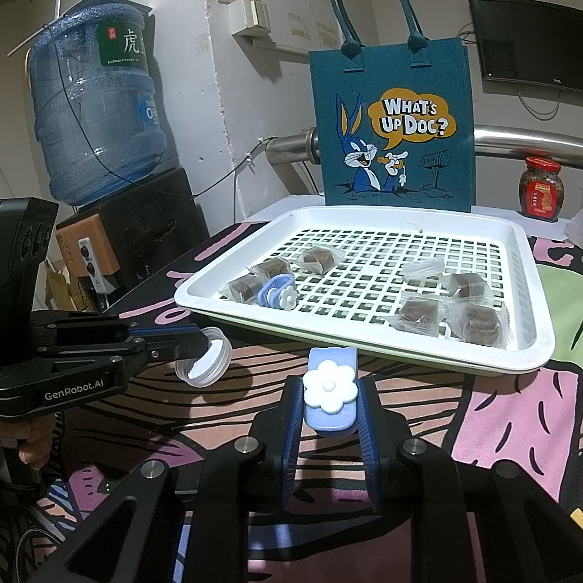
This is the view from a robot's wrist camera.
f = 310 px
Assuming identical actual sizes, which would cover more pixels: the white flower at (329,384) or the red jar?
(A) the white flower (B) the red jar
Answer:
A
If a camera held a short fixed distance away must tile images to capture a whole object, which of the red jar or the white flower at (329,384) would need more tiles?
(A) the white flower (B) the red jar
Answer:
B
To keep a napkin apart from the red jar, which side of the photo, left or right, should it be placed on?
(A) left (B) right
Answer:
A
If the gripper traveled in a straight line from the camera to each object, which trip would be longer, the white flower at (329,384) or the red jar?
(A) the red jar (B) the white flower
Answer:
A
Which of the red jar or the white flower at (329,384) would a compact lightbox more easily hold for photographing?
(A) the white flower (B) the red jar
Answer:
A
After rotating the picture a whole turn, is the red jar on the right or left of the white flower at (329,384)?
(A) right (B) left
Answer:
A
